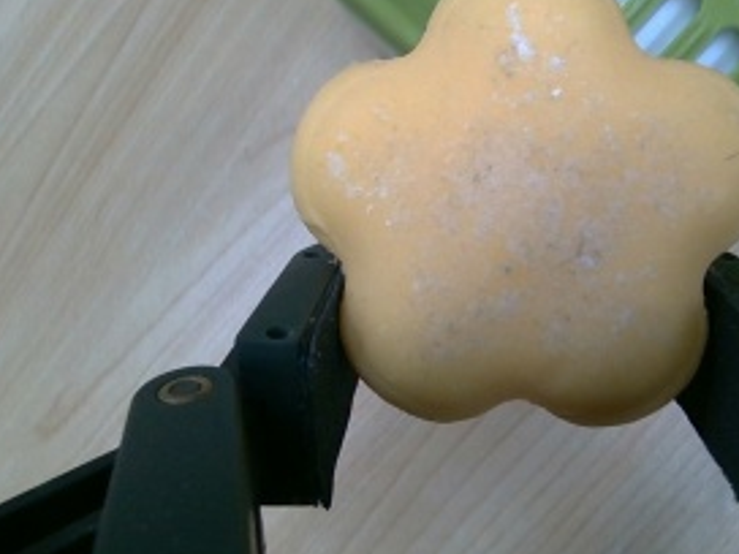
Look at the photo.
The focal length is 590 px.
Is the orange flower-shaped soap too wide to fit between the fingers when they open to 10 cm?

No.

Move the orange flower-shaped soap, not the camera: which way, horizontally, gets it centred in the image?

Left.

